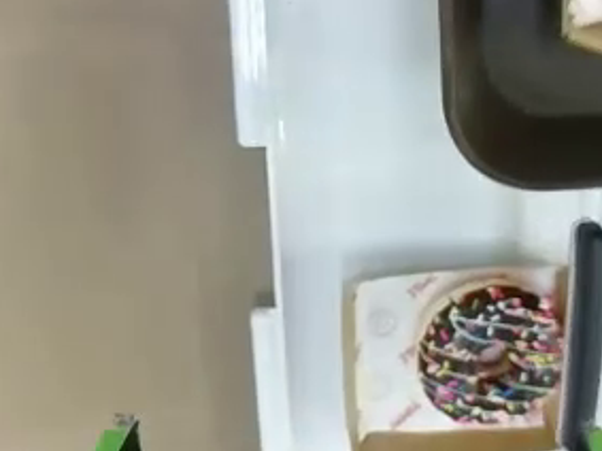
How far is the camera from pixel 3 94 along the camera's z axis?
44.4cm

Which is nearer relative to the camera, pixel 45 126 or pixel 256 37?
pixel 256 37

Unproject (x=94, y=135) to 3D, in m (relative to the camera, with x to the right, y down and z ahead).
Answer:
(-0.124, -0.054, 0.451)

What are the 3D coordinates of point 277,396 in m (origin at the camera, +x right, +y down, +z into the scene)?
(-0.015, 0.106, 0.472)

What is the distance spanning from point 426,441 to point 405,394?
0.035 meters

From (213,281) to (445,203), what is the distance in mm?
150

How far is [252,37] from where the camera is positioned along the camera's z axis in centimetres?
41.1

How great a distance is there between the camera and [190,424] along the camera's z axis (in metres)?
0.502

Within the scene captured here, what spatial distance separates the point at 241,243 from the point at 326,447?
15.0 cm

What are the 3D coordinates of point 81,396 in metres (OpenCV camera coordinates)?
(-0.148, 0.114, 0.496)

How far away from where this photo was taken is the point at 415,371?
487 mm

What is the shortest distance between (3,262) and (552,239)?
0.348 metres

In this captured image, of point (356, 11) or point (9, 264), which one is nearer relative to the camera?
point (356, 11)

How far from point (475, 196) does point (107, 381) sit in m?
0.265

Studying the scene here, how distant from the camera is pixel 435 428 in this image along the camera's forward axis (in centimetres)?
49.3

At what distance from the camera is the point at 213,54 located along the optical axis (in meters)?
0.437

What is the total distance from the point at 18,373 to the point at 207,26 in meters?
0.260

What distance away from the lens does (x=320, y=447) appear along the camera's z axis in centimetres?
49.9

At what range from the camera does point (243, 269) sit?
0.473m

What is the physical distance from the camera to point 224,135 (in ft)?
1.478
